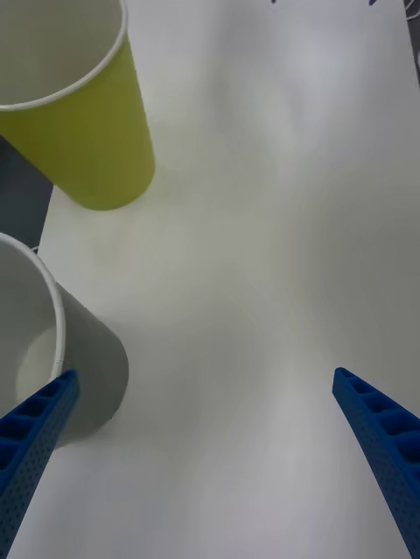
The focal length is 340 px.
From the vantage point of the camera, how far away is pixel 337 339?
451 millimetres

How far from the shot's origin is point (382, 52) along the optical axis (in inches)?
23.98

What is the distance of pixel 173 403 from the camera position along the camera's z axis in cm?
43.9

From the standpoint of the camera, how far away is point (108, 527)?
1.306 feet

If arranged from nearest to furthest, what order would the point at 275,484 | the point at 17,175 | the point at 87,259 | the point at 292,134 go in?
the point at 275,484 → the point at 87,259 → the point at 292,134 → the point at 17,175

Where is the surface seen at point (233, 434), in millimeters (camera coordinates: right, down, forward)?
(30, 189, 422)

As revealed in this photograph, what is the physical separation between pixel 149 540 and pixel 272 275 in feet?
1.175

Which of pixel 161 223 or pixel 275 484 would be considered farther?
pixel 161 223

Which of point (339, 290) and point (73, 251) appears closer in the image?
point (339, 290)

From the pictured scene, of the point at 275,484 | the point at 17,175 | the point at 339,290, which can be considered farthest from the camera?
the point at 17,175

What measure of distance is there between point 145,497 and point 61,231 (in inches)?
15.58

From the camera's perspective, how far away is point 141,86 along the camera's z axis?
0.632 m

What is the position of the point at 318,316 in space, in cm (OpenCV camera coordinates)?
(14.9, 4.8, 46.3)

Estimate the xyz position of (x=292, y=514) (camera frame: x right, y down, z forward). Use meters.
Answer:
(0.096, 0.266, 0.388)

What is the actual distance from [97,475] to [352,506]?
30.1cm

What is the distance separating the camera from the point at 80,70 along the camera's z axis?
1.609 ft

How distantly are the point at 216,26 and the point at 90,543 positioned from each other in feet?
2.830

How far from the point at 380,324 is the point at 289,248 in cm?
15.9

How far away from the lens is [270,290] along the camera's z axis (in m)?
0.481

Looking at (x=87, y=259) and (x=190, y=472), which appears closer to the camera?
(x=190, y=472)

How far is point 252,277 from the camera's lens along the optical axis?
1.604ft

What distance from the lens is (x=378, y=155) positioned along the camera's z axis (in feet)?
1.773

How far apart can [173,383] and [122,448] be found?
0.100 m
